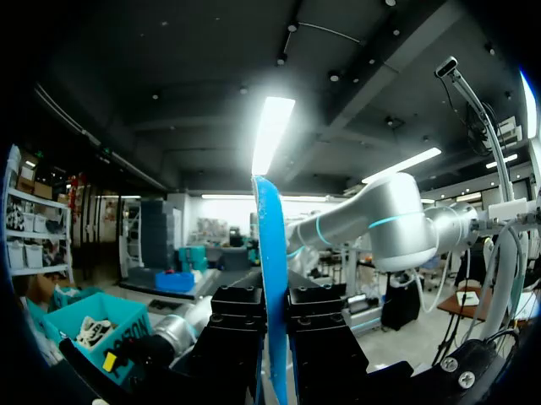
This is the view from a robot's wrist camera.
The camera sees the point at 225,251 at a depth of 218 cm.
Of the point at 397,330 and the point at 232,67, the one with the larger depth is the point at 232,67.
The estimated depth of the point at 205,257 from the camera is 205 cm.
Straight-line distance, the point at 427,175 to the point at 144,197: 823 cm.
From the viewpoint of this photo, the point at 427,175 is 383 cm away.
